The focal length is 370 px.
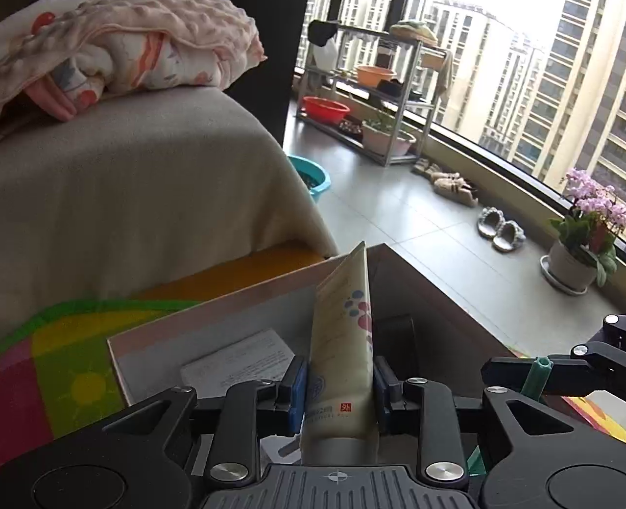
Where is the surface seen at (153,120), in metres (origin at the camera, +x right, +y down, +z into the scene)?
(-0.123, -0.103, 0.248)

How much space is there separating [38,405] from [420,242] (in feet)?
4.829

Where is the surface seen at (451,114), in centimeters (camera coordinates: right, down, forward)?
(88.2, -91.9, 213.8)

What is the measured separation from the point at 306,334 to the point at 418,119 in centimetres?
218.8

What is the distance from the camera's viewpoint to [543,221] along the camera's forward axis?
1628 millimetres

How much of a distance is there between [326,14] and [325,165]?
65.18 inches

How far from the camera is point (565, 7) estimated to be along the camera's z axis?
4.401 feet

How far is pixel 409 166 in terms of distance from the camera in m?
2.133

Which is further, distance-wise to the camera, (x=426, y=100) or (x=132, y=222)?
(x=426, y=100)

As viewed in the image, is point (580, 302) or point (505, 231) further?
point (505, 231)

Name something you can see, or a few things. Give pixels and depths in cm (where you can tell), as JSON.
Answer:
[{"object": "cream tube", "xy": [343, 341], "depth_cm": 13.4}, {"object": "blanket", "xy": [105, 51], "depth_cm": 21.3}, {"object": "shelf rack", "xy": [374, 100]}, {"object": "play mat", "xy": [56, 360], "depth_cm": 20.8}, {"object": "sofa", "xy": [130, 189], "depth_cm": 24.1}]

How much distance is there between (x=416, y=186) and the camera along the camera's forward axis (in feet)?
6.372

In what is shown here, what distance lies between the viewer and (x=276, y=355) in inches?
8.65

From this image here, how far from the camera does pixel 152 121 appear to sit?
24.6 centimetres

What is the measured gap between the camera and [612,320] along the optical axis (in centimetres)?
13.0

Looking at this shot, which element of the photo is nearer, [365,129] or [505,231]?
[505,231]

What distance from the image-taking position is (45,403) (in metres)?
0.180

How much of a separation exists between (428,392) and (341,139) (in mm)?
2355
